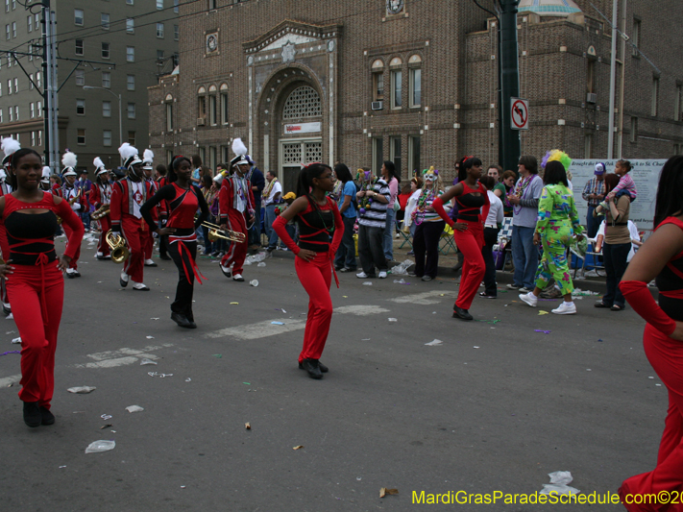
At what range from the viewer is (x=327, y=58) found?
3274cm

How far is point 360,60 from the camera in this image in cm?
3180

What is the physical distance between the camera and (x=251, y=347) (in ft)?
23.0

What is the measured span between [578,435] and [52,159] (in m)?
32.3

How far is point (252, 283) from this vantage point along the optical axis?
11.4 m

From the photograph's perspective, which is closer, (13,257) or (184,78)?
(13,257)

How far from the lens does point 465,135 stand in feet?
95.3

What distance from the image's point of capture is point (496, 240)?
10634 mm

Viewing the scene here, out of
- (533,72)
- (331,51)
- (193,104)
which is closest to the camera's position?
(533,72)

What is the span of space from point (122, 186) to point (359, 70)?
22881mm

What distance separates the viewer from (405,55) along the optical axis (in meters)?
30.2

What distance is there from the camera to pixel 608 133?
27.7 metres

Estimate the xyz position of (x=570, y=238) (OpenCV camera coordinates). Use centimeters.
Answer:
(317, -24, 904)

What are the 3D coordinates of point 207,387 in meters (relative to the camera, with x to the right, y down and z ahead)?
(-1.15, 1.13, 5.55)

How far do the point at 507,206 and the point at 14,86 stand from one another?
68560 mm

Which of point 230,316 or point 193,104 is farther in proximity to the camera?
point 193,104

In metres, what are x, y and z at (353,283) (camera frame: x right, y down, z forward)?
(0.21, 0.50, 11.73)

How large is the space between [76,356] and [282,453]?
3.29 m

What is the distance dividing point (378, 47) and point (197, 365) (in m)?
27.3

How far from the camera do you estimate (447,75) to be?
28.7 meters

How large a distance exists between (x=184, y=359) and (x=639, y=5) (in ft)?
111

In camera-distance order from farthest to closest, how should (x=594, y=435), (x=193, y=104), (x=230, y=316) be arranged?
1. (x=193, y=104)
2. (x=230, y=316)
3. (x=594, y=435)
